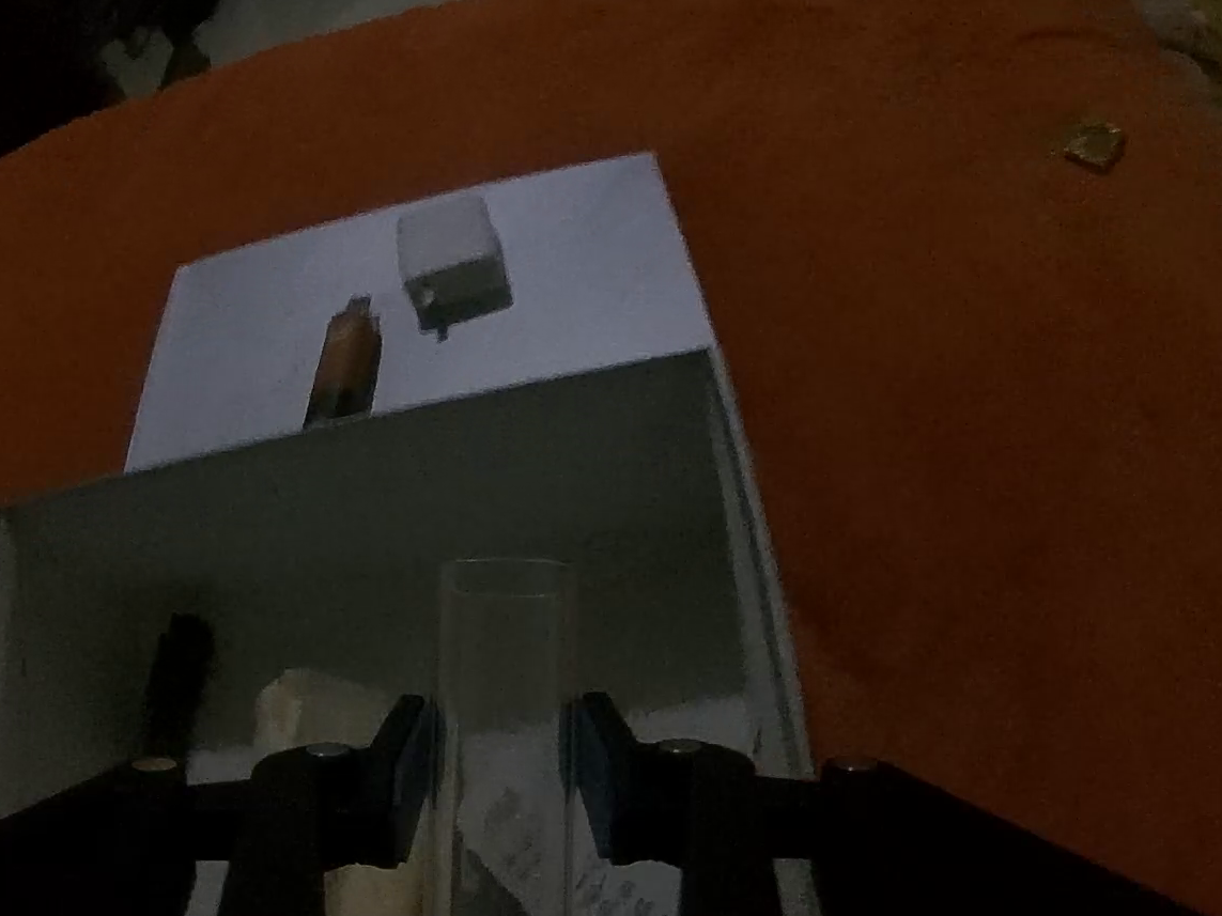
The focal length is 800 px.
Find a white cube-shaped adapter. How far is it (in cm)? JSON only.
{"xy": [452, 259], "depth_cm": 43.2}
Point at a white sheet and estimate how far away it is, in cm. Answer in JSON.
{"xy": [562, 275], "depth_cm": 44.5}
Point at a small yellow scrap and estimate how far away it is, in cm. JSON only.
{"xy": [1092, 146], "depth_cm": 43.1}
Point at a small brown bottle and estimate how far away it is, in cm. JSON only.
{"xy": [349, 355], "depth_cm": 42.6}
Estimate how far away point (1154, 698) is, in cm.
28.9
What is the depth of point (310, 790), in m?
0.088
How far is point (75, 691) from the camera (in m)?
0.370
